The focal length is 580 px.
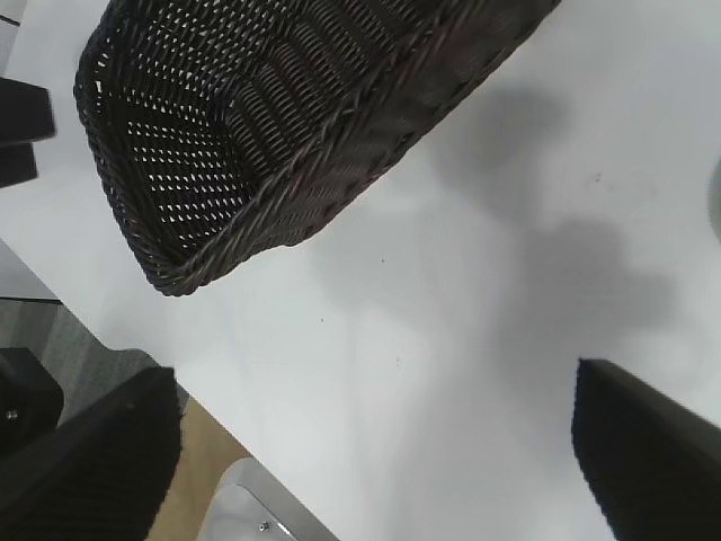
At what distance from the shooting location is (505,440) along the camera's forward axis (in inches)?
11.40

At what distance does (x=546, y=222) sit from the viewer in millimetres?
296

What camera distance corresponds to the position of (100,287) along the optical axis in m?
0.448

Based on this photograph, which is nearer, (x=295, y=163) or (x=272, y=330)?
(x=295, y=163)

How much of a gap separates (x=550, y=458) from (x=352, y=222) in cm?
16.9

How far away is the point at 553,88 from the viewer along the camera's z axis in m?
0.306

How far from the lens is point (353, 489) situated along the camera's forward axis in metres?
0.324

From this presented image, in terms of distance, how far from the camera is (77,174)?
0.485 m

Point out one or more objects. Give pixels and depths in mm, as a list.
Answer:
- bare table (451, 339): 311 mm
- basket (294, 113): 376 mm

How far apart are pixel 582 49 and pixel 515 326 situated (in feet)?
0.483

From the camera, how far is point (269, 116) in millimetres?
385

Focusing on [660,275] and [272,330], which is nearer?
[660,275]

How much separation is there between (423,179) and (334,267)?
2.98 inches

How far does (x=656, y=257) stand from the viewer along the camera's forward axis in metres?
0.269

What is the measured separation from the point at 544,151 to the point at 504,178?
0.024 m

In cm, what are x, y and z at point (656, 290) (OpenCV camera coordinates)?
(13.4, 1.5, 26.7)

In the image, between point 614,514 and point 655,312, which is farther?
point 655,312

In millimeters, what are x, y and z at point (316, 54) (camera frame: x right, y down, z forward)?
(-31, -131, 374)
